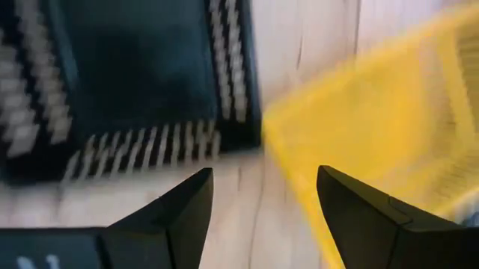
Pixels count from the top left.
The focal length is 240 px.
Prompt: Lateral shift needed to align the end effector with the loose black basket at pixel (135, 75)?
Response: left by 75 mm

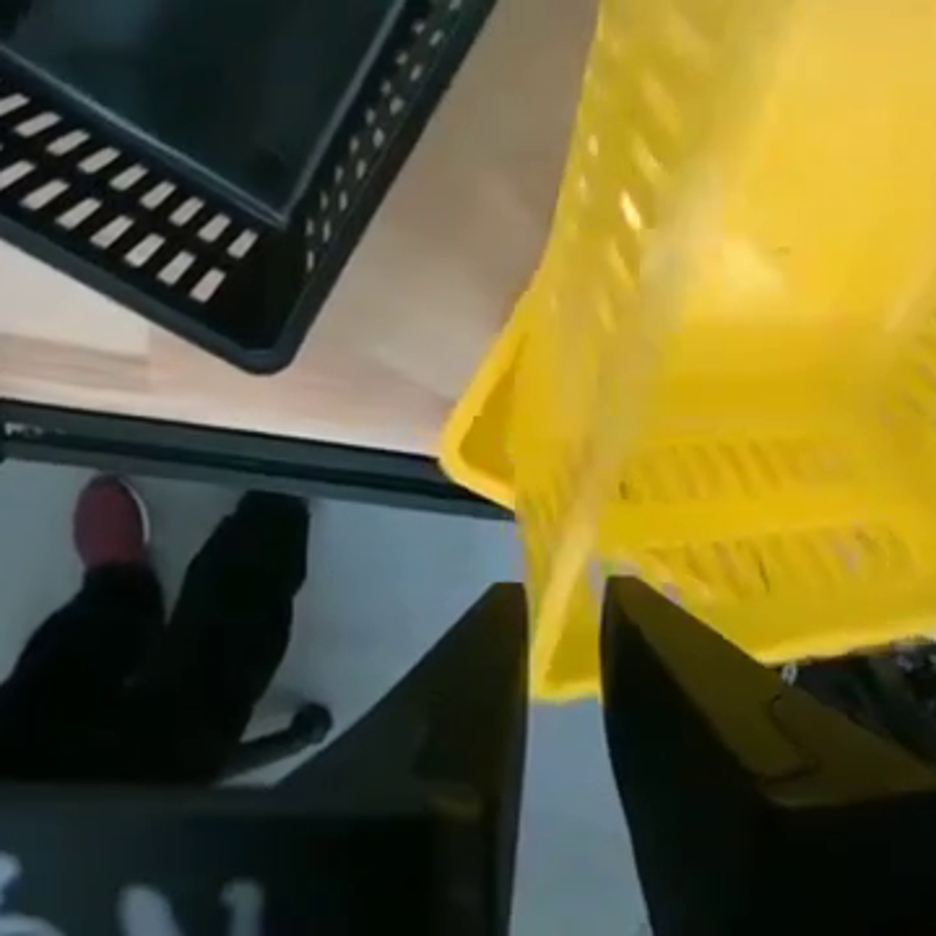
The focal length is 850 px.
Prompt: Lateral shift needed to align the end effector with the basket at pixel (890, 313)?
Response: right by 95 mm

